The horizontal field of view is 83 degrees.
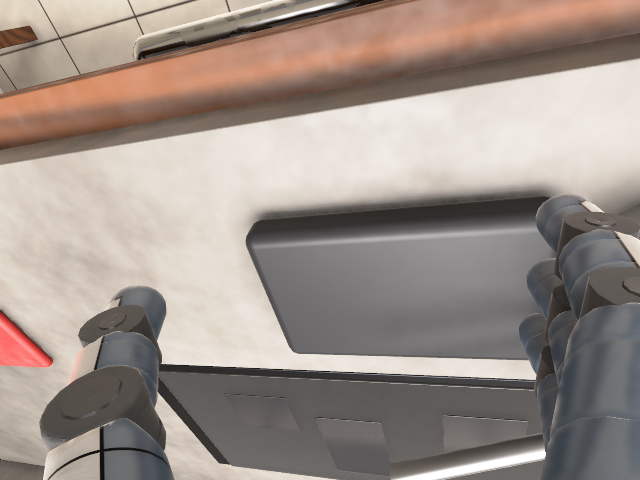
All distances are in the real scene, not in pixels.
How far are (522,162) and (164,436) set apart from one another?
1.074ft

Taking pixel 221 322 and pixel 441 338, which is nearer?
pixel 441 338

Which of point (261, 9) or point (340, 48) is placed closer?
point (340, 48)

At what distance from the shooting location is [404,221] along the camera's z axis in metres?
0.330

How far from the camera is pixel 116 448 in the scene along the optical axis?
0.233ft

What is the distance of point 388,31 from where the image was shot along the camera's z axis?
0.331m

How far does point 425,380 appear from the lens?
20.77 inches

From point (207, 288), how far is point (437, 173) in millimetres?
335

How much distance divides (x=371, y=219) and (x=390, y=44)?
164mm

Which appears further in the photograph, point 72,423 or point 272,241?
point 272,241

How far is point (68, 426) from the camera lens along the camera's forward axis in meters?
0.077

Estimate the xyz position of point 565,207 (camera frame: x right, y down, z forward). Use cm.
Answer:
(7.2, -1.0, 10.7)

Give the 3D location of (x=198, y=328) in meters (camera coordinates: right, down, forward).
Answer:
(-0.188, 0.137, 0.559)

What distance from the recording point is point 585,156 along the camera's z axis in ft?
0.980

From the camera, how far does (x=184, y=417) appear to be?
77.2cm

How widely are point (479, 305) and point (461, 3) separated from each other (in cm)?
27.5

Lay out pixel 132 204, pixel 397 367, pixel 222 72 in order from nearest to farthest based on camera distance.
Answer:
1. pixel 222 72
2. pixel 132 204
3. pixel 397 367

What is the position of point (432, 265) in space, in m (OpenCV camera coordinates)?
(0.106, 0.024, 0.341)

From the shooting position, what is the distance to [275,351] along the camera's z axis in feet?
1.832

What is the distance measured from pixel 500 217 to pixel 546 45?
0.157 meters

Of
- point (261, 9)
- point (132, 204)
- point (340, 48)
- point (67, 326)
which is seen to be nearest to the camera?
point (340, 48)

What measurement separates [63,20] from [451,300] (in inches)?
60.29

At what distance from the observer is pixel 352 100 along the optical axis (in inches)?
12.67
